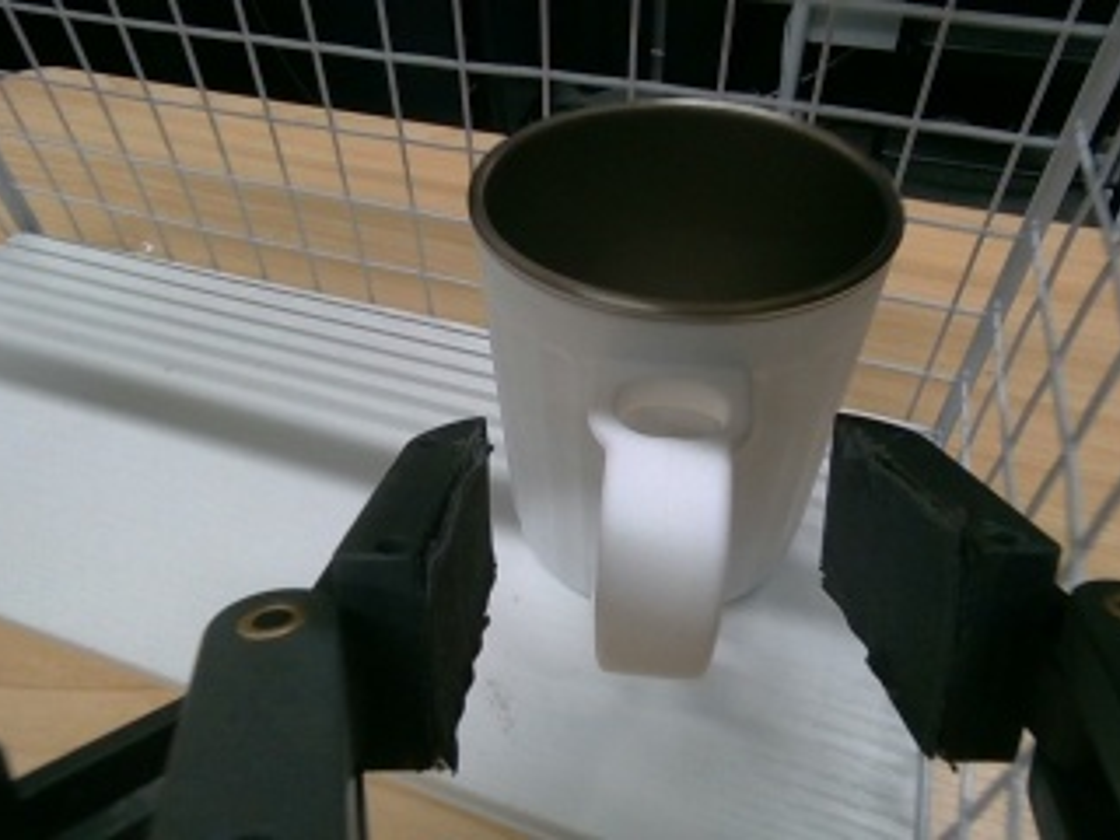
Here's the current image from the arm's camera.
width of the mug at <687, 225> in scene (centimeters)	7
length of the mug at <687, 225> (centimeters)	12
